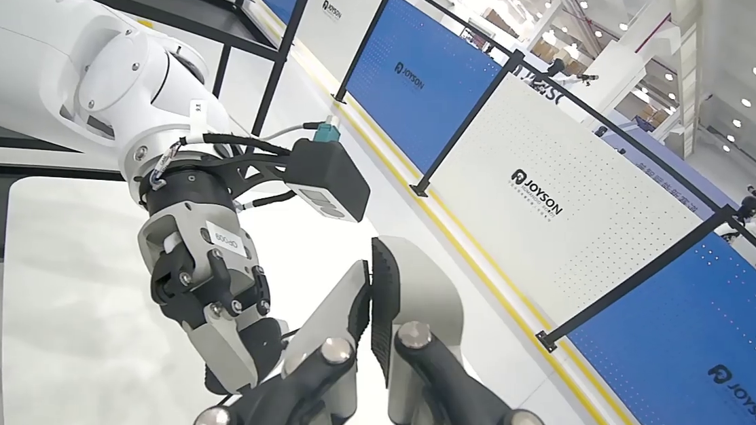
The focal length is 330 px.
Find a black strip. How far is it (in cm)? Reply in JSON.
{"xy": [549, 340], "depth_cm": 160.0}
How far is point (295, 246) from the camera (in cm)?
54.8
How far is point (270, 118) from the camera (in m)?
1.523
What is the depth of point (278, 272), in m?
0.500
